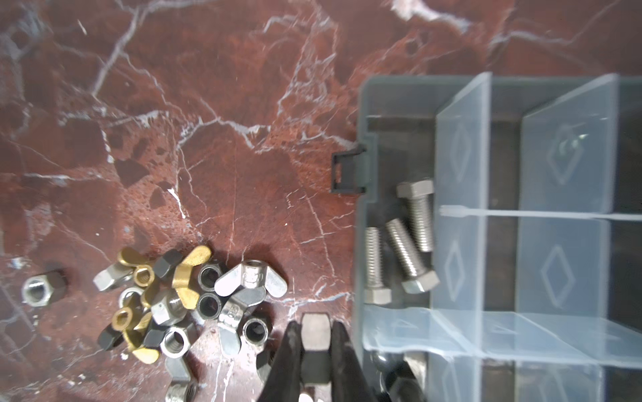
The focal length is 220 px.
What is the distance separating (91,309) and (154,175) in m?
0.122

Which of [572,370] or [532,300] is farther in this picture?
[532,300]

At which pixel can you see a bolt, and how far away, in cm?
(315, 347), 8.5 cm

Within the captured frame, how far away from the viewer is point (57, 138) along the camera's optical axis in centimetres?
19.9

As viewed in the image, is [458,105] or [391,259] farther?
[391,259]

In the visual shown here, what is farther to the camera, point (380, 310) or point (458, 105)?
point (380, 310)

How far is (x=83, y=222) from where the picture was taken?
197 mm

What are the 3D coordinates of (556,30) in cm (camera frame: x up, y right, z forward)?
(12.6, 19.2, 17.8)

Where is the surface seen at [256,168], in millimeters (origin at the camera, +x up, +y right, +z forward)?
(26, -49, 190)

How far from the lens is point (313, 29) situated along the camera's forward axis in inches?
7.42

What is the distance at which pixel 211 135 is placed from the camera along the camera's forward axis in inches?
7.57

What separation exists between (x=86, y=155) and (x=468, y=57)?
1.090 feet

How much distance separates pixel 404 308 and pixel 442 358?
3.7 cm

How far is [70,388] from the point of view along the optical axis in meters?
0.196

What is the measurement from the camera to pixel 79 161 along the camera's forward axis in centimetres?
19.8

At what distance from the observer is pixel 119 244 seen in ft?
0.642

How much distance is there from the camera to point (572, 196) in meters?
0.136

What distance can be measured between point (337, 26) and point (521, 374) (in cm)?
29.0
